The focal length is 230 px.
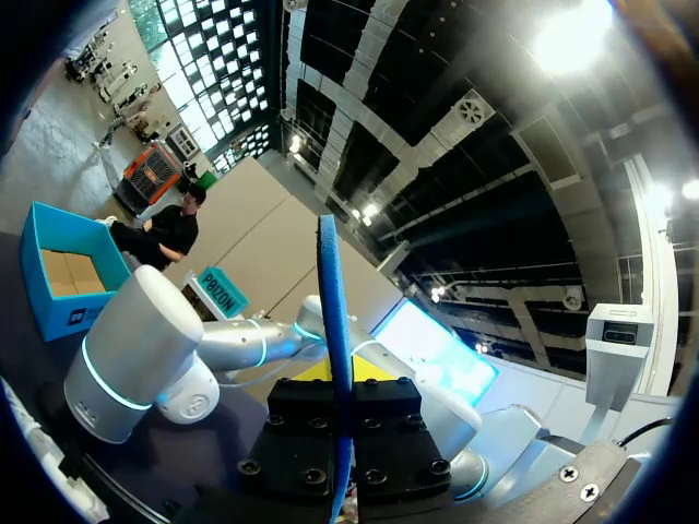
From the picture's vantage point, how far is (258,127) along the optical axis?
21.505 ft

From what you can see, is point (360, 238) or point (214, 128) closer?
point (214, 128)

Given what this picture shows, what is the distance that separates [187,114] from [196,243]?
5274 mm

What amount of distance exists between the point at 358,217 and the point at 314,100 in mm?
4213

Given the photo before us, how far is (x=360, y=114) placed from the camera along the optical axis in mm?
4576

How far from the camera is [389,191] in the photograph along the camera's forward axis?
6.045 metres

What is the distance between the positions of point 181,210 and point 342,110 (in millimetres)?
4916

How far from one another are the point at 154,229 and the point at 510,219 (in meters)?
5.699

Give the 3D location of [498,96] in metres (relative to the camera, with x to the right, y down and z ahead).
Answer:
(2.442, -2.766, 2.333)

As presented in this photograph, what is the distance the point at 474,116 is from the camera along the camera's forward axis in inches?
115.08

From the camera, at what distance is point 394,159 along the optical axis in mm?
5089

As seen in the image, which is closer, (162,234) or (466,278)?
(162,234)

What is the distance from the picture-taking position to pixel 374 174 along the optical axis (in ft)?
19.597

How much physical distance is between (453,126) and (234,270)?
4.279m

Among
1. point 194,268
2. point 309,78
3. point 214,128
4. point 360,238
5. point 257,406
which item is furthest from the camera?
point 360,238

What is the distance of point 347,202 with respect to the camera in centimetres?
772.4

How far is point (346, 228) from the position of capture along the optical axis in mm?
8243

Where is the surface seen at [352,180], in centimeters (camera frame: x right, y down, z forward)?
(14.9, -270.4, 683.1)

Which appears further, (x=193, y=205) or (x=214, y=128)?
(x=214, y=128)

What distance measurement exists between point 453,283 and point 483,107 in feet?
17.711

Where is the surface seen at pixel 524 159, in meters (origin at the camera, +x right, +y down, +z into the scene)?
(3.127, -1.901, 2.841)

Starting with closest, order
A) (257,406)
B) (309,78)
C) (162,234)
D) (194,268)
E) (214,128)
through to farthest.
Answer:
(257,406) < (162,234) < (194,268) < (309,78) < (214,128)

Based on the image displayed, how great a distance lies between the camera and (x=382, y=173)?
224.35 inches
